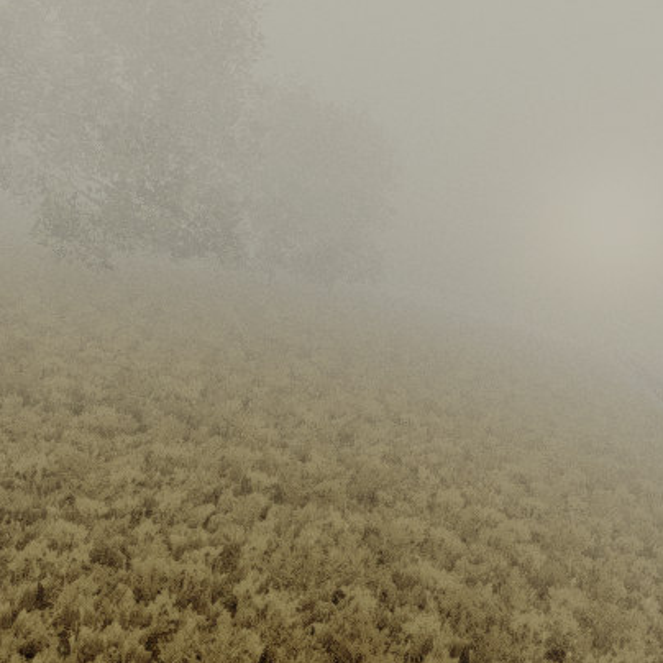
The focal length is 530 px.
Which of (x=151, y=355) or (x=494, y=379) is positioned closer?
(x=151, y=355)

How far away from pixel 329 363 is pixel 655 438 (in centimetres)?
1387

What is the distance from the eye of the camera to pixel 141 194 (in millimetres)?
24613

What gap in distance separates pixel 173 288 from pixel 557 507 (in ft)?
77.1

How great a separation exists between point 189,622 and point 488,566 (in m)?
4.90

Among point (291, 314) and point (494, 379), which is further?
point (291, 314)

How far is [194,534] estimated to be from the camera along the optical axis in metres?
8.31

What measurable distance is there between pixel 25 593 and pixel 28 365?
8262mm

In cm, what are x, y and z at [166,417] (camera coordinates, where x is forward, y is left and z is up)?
(1218, 350, -184)

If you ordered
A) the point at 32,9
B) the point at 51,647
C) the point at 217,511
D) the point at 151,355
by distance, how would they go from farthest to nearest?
the point at 32,9
the point at 151,355
the point at 217,511
the point at 51,647

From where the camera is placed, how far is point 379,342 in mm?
27974

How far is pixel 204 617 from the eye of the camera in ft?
23.0

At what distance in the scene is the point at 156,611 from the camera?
22.5ft

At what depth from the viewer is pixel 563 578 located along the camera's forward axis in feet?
29.2

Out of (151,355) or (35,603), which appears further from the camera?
(151,355)

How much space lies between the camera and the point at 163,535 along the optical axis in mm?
8507

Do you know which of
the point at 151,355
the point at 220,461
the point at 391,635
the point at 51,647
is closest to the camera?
the point at 51,647

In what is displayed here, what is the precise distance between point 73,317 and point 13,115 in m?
12.1

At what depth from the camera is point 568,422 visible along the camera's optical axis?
67.0ft

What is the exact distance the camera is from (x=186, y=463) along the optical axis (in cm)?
1069
